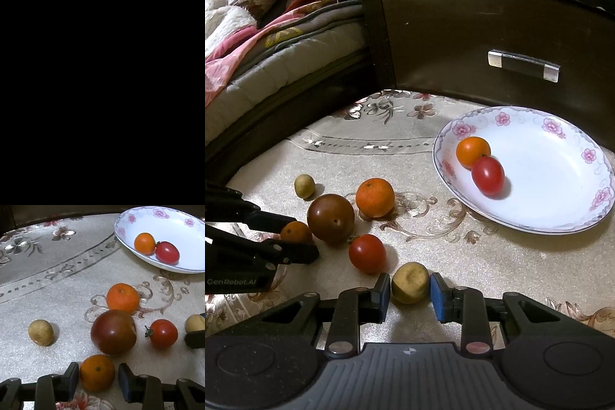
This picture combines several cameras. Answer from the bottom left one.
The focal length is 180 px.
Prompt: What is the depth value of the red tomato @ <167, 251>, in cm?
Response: roughly 21.5 cm

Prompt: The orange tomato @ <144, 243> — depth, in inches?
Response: roughly 8.8 in

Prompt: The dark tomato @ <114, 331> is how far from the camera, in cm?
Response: roughly 15.2 cm

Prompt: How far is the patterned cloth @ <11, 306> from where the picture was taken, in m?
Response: roughly 0.206 m

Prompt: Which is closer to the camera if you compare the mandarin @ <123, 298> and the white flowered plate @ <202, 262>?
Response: the mandarin

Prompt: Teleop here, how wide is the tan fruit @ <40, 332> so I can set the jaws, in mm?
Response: roughly 28 mm

